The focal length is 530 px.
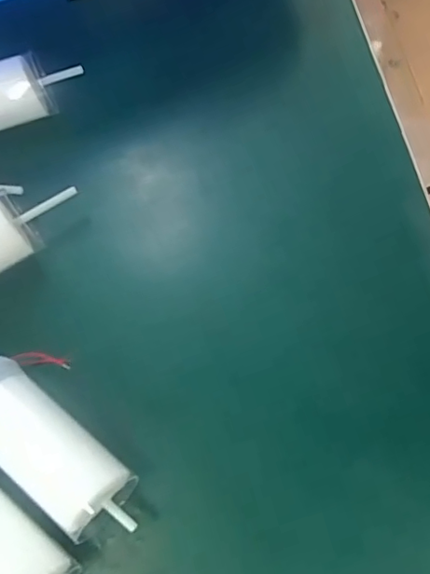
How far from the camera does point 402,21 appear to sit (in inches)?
44.98

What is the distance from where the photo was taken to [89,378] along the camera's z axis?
20.6 centimetres

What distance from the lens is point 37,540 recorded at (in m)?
0.14

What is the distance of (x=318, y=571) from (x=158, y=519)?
56 millimetres

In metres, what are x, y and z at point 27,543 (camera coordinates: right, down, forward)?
(-0.046, 0.065, 0.138)

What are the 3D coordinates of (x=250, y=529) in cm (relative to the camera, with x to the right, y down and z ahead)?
(1.3, 8.5, 18.3)

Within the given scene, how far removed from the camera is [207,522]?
7.21 inches

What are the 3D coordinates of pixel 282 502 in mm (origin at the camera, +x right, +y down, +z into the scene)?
(25, 79, 191)

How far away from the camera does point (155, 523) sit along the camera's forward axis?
0.593 ft

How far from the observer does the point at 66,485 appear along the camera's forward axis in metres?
0.14

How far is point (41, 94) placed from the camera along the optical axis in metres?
0.19

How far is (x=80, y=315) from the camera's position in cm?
21.0

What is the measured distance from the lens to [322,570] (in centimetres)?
17.2
